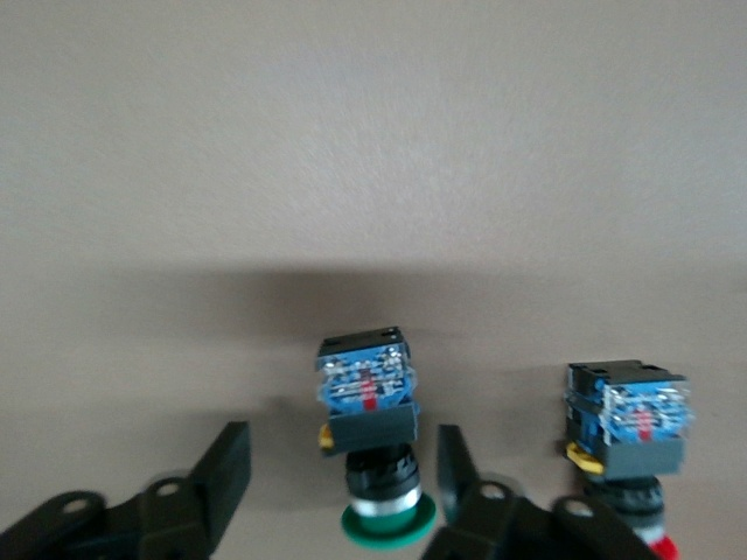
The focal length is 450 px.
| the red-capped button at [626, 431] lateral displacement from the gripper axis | Right: 10.7cm. |
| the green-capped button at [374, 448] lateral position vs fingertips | Right: 1.0cm. |
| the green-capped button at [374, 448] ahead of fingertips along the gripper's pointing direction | 1.0cm. |
